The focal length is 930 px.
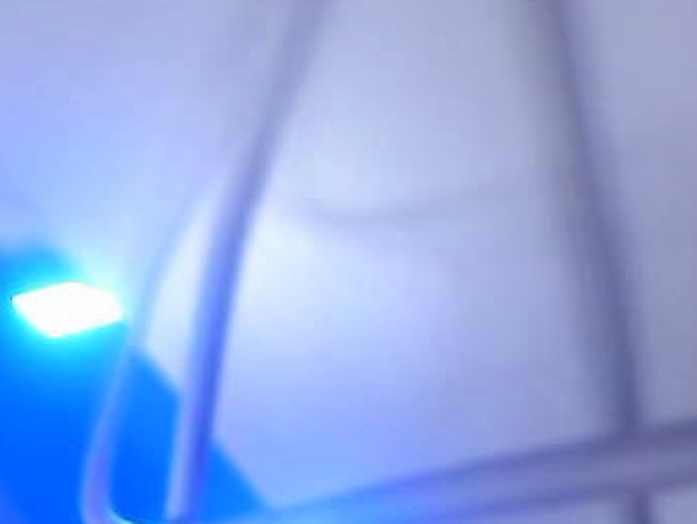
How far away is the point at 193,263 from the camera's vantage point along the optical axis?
236mm

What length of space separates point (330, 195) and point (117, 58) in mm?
68

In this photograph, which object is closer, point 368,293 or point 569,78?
point 569,78

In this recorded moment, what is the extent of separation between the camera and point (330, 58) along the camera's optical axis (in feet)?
0.68

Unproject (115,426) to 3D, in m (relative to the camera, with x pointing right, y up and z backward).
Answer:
(-0.065, -0.046, -0.255)

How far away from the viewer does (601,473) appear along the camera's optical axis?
7.84 inches

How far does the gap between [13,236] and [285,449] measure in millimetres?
103

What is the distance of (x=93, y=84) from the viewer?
0.24m

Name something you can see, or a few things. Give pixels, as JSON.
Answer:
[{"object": "Type-C charging cable", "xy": [211, 334]}]

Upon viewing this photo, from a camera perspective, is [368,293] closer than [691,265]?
No

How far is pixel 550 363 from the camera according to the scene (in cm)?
20.0

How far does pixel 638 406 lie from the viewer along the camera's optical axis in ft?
0.64

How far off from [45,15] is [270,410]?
0.389 feet

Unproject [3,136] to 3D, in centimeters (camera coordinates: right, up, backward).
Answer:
(-9.8, 3.6, -25.7)

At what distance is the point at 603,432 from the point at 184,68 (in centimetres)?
12.6

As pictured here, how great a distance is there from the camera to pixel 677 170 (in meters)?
0.18

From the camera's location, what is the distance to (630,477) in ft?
0.65

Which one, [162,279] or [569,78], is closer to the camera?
[569,78]
